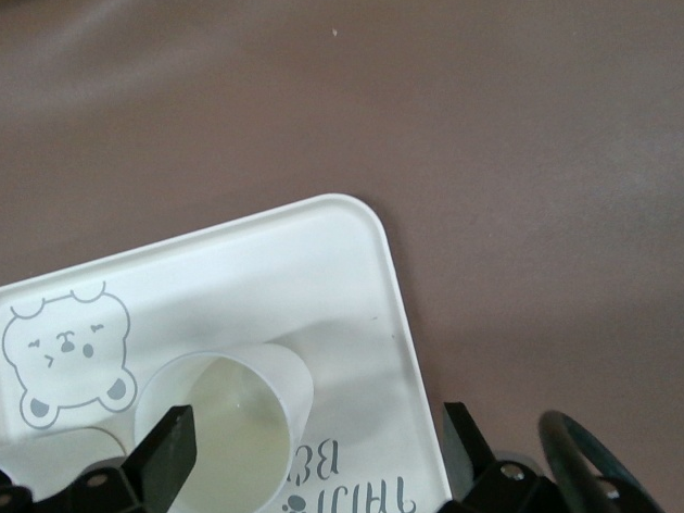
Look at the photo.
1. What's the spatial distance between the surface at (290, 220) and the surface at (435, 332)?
114 millimetres
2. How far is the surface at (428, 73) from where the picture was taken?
259 millimetres
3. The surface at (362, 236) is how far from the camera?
259 millimetres
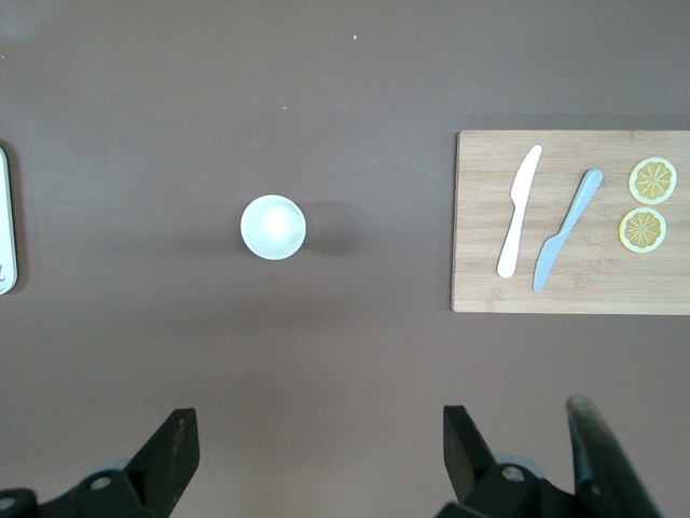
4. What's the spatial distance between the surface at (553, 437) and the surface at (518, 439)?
50 millimetres
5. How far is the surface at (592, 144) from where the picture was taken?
526 millimetres
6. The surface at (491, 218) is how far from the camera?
544 millimetres
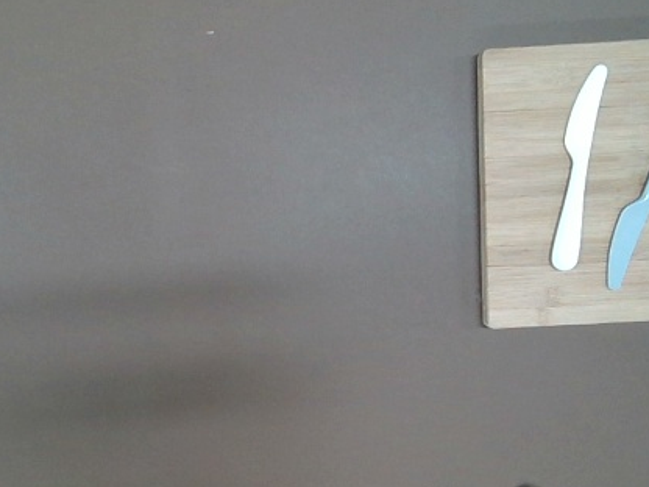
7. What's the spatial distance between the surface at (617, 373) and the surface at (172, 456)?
411 millimetres
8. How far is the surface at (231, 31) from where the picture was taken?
522 millimetres
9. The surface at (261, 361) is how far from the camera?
537 millimetres
